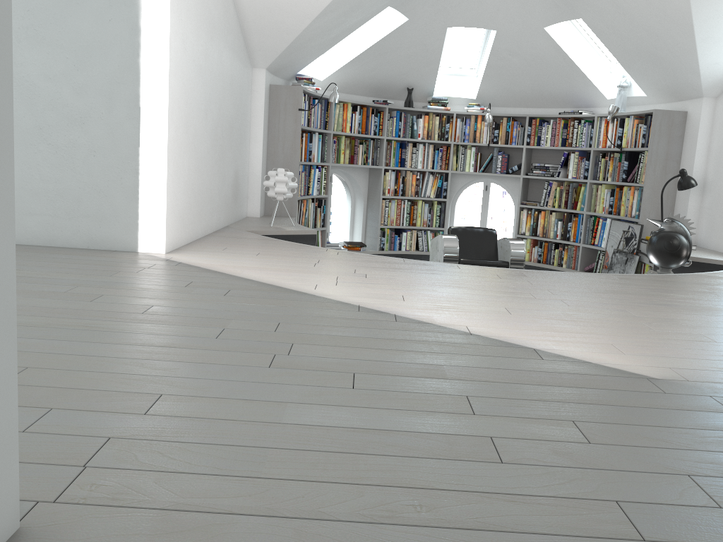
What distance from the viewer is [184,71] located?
396 cm

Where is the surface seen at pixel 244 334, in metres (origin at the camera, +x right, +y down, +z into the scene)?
(-0.41, 0.29, 2.21)

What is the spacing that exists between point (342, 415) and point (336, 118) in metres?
6.28

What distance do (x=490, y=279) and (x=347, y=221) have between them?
49.6 feet

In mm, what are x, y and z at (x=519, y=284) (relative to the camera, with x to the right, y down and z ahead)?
(892, 184, 3539)

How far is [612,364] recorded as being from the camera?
2.14 m

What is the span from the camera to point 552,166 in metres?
7.96

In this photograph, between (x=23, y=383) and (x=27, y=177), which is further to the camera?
(x=27, y=177)

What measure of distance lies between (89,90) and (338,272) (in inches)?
71.6

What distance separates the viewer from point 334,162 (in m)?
7.59

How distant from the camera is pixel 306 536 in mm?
1055

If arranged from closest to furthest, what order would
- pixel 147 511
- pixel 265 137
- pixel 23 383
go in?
1. pixel 147 511
2. pixel 23 383
3. pixel 265 137

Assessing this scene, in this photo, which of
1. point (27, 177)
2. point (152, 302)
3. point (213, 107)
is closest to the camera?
point (152, 302)

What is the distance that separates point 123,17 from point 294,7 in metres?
1.94

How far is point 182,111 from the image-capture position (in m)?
3.98

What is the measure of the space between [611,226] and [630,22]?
2.28 m

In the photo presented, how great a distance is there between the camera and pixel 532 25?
697 centimetres

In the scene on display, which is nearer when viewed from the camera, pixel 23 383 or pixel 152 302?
pixel 23 383

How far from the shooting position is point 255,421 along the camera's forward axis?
1499 mm

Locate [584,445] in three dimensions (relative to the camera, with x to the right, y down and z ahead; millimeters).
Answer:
(528, 459, 1483)

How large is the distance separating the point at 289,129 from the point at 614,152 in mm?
3773

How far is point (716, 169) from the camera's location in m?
6.11

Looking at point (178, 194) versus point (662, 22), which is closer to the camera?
point (178, 194)
